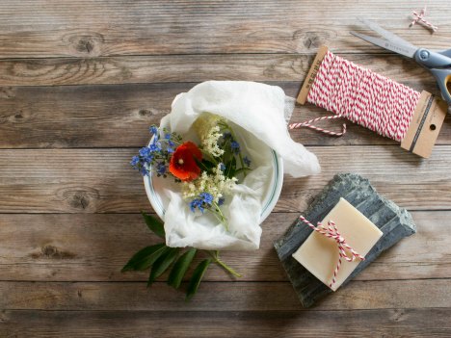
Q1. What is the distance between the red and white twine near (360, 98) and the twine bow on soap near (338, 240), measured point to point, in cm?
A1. 19.3

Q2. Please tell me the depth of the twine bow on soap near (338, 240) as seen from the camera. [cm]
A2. 86.8

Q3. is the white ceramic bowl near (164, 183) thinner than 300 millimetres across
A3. Yes.

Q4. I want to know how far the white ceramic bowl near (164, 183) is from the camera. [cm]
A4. 81.1

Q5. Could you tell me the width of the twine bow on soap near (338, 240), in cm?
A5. 6.0

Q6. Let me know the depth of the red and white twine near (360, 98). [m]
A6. 0.927

